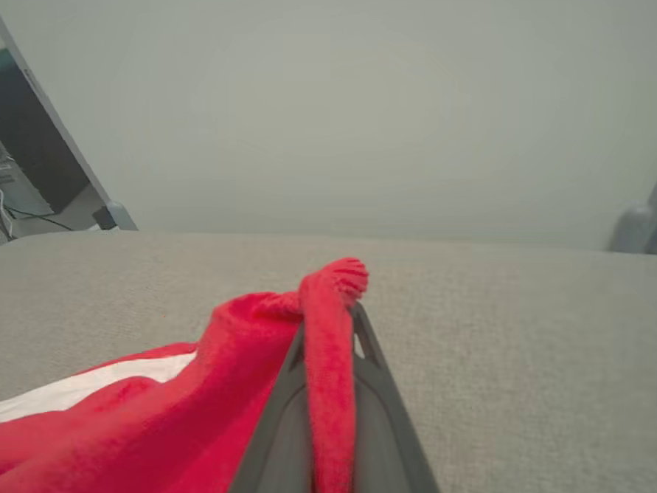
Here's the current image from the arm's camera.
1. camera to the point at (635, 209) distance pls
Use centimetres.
around 50.7 centimetres
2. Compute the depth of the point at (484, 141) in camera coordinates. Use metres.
around 0.492 metres
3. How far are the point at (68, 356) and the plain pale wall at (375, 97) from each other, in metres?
around 0.435 metres
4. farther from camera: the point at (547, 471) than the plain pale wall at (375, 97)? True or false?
false
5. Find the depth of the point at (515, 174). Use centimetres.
around 51.3 centimetres
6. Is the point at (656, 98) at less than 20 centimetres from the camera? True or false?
false
